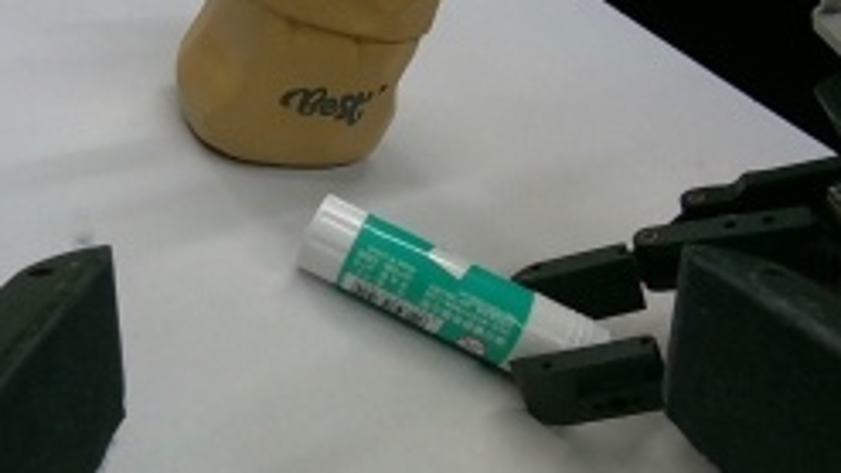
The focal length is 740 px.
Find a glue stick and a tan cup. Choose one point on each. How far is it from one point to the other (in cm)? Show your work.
Glue stick: pixel (461, 301), depth ≈ 22.1 cm
Tan cup: pixel (297, 49), depth ≈ 24.1 cm
Difference across the image ≈ 9.4 cm
Depth difference = 24.1 − 22.1 = 2.0 cm
Distance = √(difference across the image² + depth difference²) = √(9.4² + 2.0²) = 9.6 cm
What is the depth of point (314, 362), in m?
0.212
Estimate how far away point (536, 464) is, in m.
0.210
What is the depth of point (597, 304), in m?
0.238
